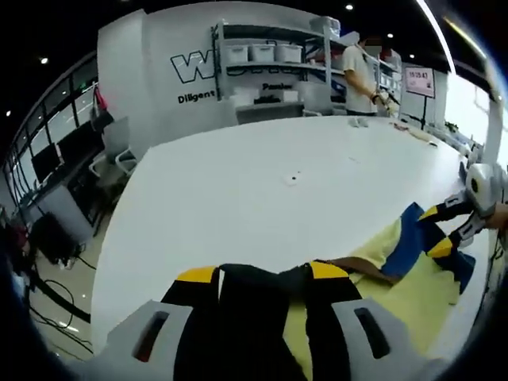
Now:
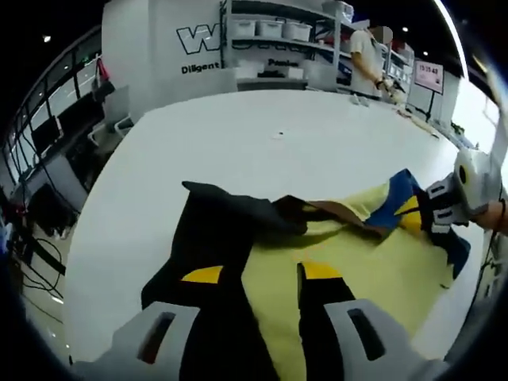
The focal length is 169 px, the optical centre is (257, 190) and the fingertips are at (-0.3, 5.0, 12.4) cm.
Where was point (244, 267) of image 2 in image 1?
[283, 326]
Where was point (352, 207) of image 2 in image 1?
[370, 258]
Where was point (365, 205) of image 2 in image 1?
[382, 252]
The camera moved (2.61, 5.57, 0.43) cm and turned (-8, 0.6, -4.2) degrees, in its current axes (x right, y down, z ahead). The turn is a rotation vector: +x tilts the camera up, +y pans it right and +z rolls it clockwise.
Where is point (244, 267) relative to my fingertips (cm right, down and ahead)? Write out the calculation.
In image 1: (283, 326)
Lens distortion: too large to triangulate
Estimated depth ≈ 15.6 cm
Right of the camera ≈ -1.3 cm
Down from the camera ≈ 7.8 cm
Offset = (right, down, depth) − fingertips = (-1.3, 7.8, 15.6) − (-0.3, 5.0, 12.4) = (-1.0, 2.8, 3.2) cm
Would the fingertips close on that exact spot? no
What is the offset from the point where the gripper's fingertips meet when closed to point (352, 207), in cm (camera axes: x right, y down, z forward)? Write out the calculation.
In image 1: (370, 258)
Lens distortion: too large to triangulate
Estimated depth ≈ 19.2 cm
Right of the camera ≈ 12.1 cm
Down from the camera ≈ 2.2 cm
Offset = (right, down, depth) − fingertips = (12.1, 2.2, 19.2) − (-0.3, 5.0, 12.4) = (12.4, -2.8, 6.8) cm
Would the fingertips close on that exact spot? no
